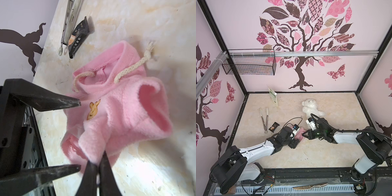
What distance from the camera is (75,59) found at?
272 mm

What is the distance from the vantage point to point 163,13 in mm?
135

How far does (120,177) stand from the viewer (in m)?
0.146

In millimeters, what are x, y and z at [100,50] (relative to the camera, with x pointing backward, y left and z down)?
(-210, -4, -87)

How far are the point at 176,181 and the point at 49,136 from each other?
28.8 centimetres

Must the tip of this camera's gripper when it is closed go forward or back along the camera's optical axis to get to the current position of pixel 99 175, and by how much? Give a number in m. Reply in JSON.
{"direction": "back", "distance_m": 0.025}

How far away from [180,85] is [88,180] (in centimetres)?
11.7

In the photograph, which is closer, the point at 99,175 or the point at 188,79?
the point at 99,175

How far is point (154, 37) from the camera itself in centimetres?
13.9

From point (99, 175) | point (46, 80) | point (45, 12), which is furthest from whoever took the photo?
point (45, 12)

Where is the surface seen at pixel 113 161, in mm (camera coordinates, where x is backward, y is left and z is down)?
(-113, -15, 59)

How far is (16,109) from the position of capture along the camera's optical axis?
5.22 inches

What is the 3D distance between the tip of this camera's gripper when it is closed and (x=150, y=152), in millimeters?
67

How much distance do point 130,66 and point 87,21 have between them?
0.642ft

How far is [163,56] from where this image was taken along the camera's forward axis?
0.421 feet

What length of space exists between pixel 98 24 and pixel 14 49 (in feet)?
1.543

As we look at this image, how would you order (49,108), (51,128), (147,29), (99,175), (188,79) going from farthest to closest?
1. (51,128)
2. (49,108)
3. (147,29)
4. (188,79)
5. (99,175)

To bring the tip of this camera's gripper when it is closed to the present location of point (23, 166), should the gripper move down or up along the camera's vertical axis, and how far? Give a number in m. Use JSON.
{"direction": "down", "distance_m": 0.036}

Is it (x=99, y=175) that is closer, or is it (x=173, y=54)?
(x=99, y=175)

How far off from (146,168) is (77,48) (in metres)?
0.257

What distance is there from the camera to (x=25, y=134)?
151mm

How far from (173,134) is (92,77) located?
0.423 ft

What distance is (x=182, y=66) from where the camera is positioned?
4.48 inches

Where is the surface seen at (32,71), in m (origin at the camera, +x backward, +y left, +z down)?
(-0.579, 0.347, -0.132)

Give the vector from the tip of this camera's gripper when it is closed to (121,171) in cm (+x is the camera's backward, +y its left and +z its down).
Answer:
(-5.0, -3.2, 4.2)

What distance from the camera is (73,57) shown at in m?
0.281

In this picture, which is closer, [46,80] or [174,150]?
[174,150]
